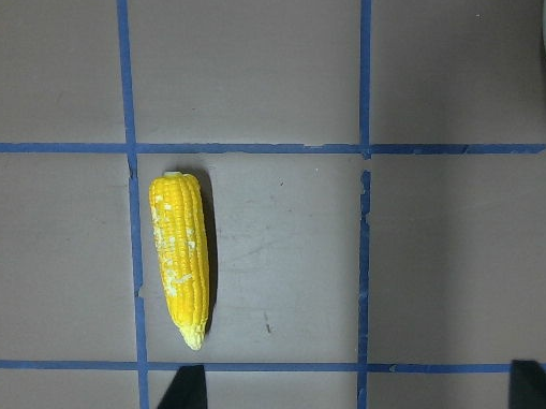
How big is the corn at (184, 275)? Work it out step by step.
True size ~ 18.4 cm
Opposite edges: (172, 171), (193, 349)
Size in pixels = sqrt((193 - 172)**2 + (349 - 171)**2) = 179 px
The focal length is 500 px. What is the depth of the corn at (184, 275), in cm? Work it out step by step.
Distance = focal length * true size / size in pixels = 500 * 18.4 / 179 = 51.4 cm
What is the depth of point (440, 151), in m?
0.506
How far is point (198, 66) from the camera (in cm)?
49.4
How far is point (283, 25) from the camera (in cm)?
48.7
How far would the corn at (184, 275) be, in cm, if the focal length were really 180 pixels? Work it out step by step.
Distance = focal length * true size / size in pixels = 180 * 18.4 / 179 = 18.5 cm
